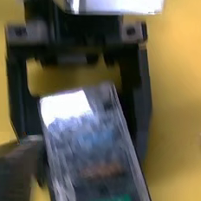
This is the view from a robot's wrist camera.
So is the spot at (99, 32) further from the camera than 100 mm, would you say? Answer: Yes
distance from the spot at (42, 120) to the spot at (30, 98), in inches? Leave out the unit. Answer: 1.2
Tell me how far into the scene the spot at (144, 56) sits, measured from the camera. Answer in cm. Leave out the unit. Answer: 19.2
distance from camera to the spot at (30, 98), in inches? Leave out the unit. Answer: 7.2
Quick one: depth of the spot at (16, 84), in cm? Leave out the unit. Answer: 18.2
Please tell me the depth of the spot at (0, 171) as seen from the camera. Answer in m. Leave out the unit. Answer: 0.073
